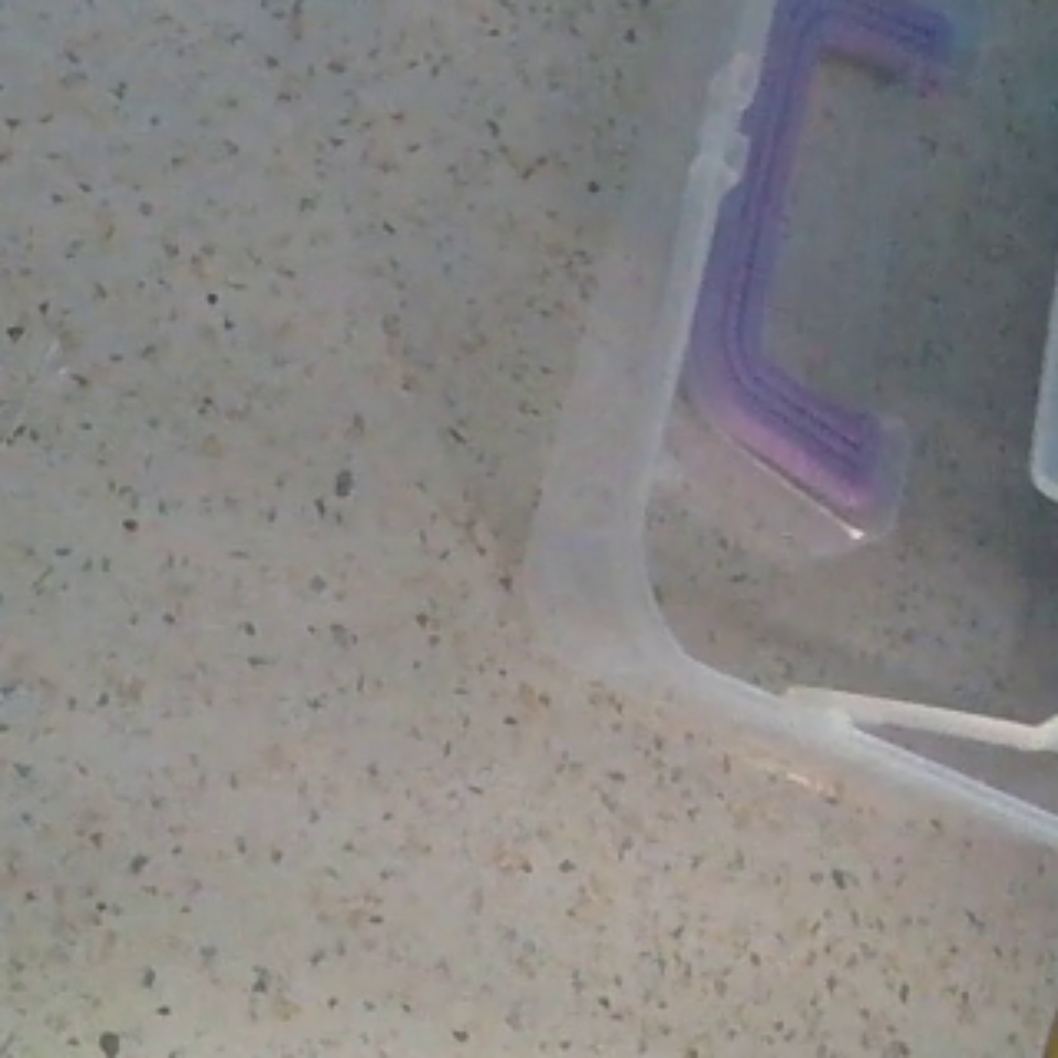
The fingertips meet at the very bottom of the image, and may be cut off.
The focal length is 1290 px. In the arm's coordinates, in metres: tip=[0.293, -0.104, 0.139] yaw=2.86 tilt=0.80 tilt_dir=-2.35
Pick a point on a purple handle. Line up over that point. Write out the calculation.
Purple handle: at (765, 229)
Where the gripper would land: (51, 916)
Gap right in the image ≈ 0.150 m
Gap up in the image ≈ 0.147 m
Image right, in the arm's axes = (cos(yaw), sin(yaw)) = (cos(2.86), sin(2.86)) = (-0.961, 0.278)
Image up, in the arm's axes = (-sin(yaw), cos(yaw)) = (-0.278, -0.961)
Move = gap right × image right + gap up × image up = 0.150 × (-0.961, 0.278) + 0.147 × (-0.278, -0.961) = (-0.185, -0.100) m
Target = tip + move = (0.293, -0.104) + (-0.185, -0.100) = (0.108, -0.204) m
Distance to move = √((-0.185)² + (-0.100)²) = 0.210 m
Lined up before moving (within 0.02 m)? 0.210 ≥ 0.02, so no
